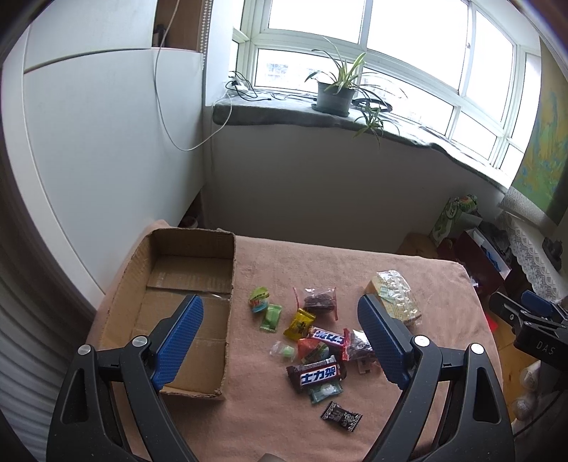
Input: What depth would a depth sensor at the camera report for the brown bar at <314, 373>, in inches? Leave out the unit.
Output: 9.6
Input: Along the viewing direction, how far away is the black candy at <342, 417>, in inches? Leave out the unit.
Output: 8.0
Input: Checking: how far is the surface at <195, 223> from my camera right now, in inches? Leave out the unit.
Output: 32.2
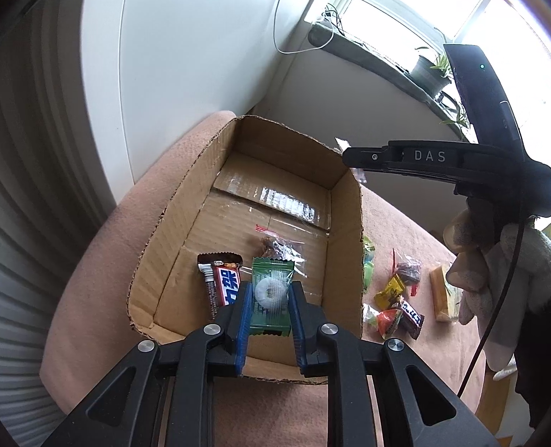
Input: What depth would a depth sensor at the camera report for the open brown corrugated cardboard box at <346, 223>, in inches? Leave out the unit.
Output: 9.6
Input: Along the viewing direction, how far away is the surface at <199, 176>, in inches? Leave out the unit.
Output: 7.9
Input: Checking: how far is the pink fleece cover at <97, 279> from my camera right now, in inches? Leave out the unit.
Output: 5.9
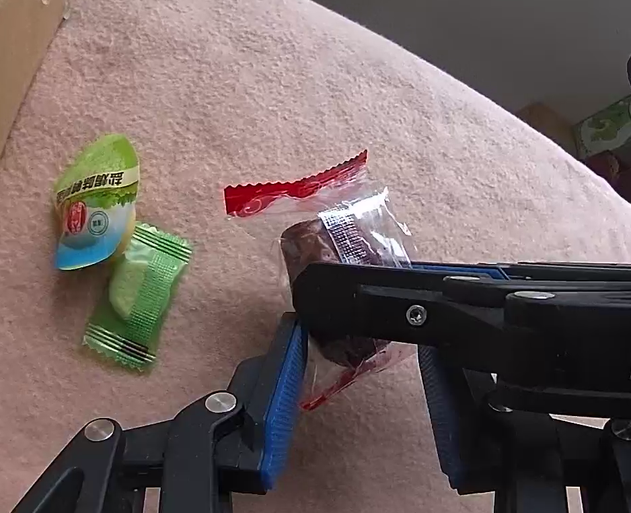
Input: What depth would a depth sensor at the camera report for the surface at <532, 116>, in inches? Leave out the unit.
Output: 31.0
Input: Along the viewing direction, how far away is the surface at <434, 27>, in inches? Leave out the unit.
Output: 25.3
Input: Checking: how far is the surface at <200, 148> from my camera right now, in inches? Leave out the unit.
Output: 6.0
